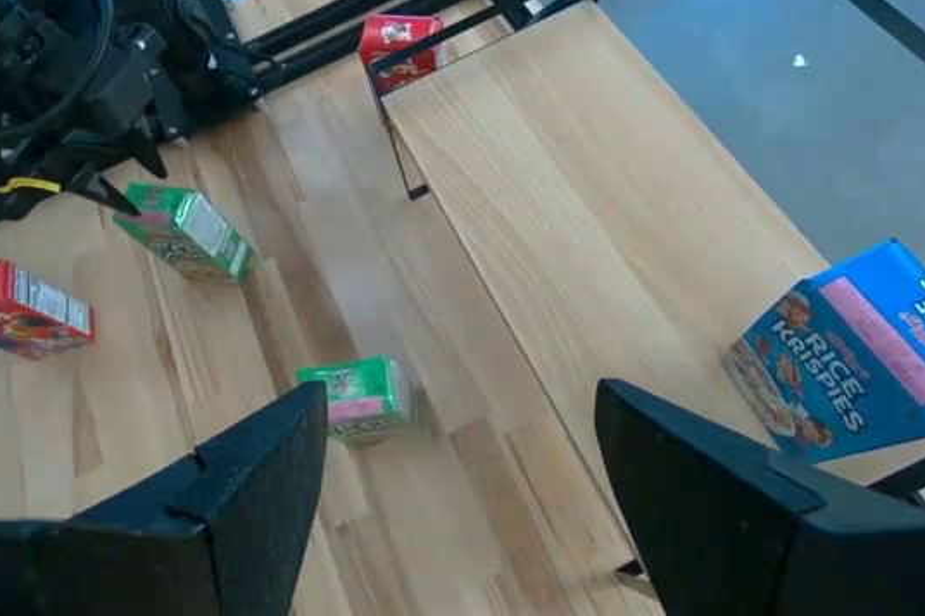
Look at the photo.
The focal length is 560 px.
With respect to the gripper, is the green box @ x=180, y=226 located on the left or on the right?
Left
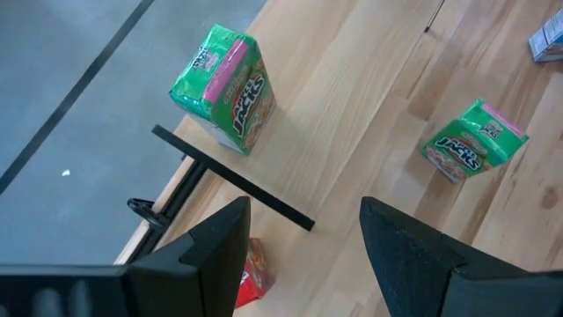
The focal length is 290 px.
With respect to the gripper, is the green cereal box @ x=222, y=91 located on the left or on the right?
Left
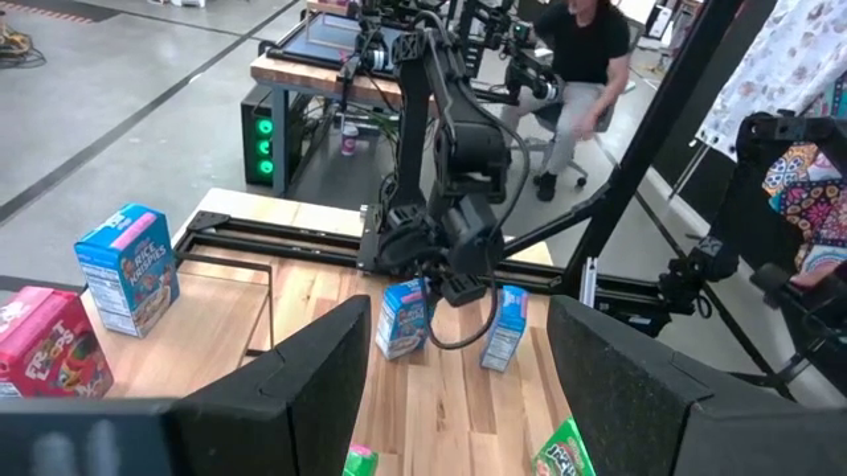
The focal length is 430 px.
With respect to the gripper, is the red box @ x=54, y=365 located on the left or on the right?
Left
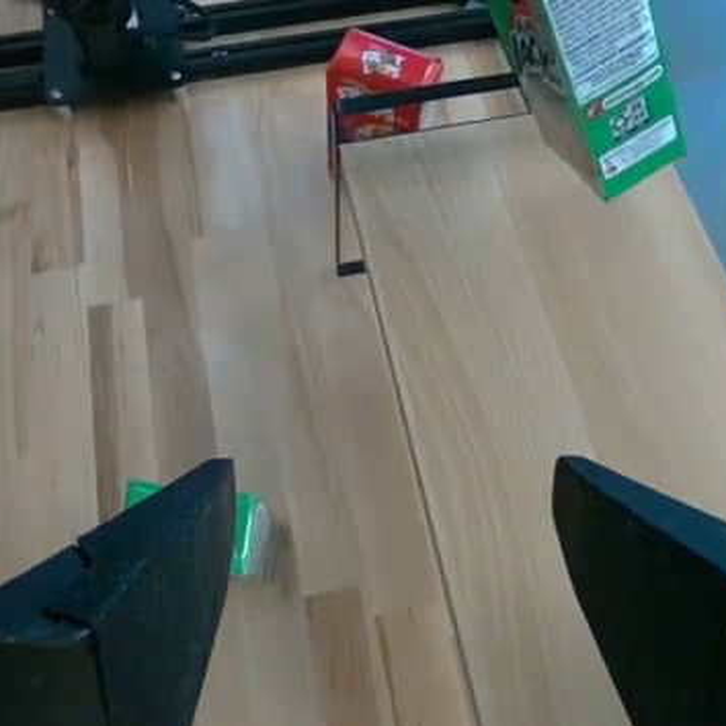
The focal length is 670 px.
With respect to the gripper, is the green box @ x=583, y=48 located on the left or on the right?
Right
